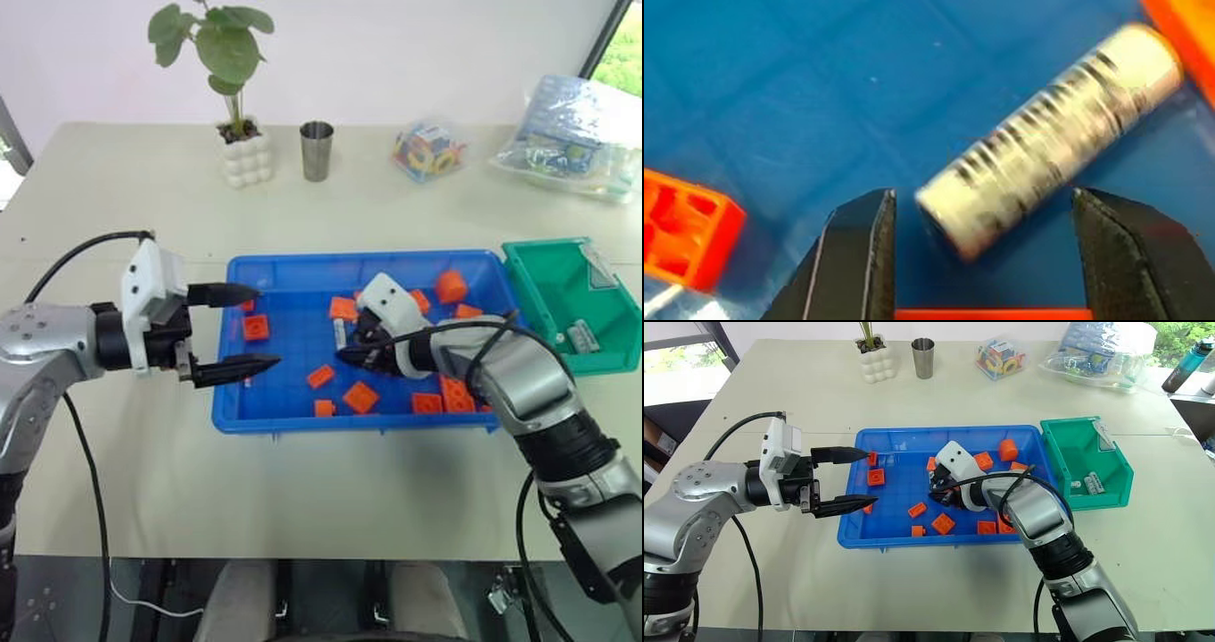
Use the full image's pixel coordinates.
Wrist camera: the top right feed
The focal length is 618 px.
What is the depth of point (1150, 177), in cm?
11.0
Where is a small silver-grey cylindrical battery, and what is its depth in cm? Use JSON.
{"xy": [1051, 137], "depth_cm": 10.5}
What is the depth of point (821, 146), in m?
0.12
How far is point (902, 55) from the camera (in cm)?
12.7
